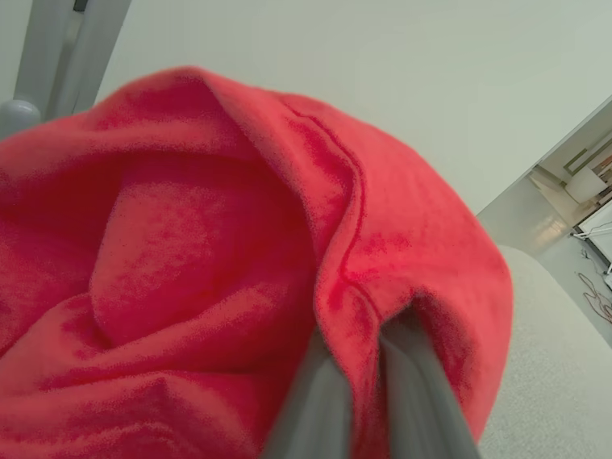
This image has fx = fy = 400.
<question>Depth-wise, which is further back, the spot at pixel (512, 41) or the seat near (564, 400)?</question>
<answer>the spot at pixel (512, 41)</answer>
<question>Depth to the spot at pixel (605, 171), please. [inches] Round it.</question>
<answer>~142 inches</answer>
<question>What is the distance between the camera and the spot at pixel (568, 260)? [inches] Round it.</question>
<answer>~107 inches</answer>
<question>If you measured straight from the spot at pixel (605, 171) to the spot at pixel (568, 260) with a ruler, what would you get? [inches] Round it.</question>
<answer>~62 inches</answer>
